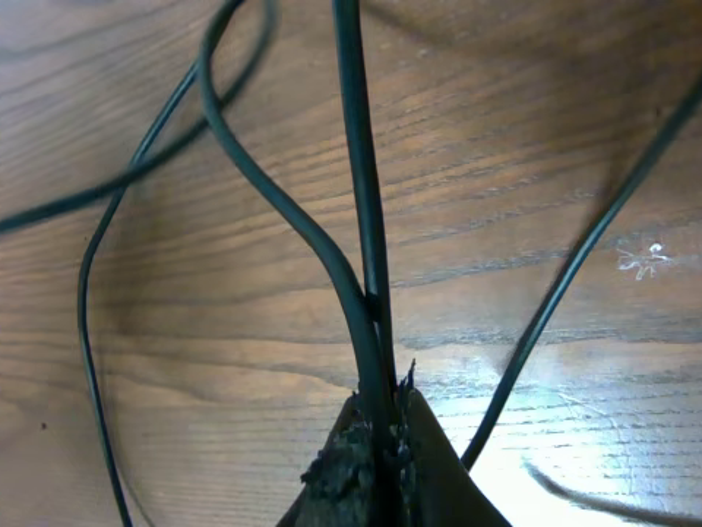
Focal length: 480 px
Operator: Range to the spot at pixel (481, 27)? Answer in cm. Just the number.
Robot: 16.8
Operator: Give me the depth of the spot at pixel (541, 338). Answer in cm. Just the number.
Robot: 17.1
Operator: How far is it from the spot at pixel (487, 439) over to the spot at pixel (116, 160)? Answer in cm. Just the number.
Robot: 23.6
Operator: How much is the distance from the spot at pixel (481, 27) to the spot at pixel (541, 338)? Answer in cm. Just the number.
Robot: 11.5
Operator: does the spot at pixel (177, 372) exceed 50 centimetres in distance from the camera
True or false?
Robot: False.
Operator: Answer this for the image: the spot at pixel (116, 160) closer to the camera than the spot at pixel (487, 439)? True or false?
Robot: False.
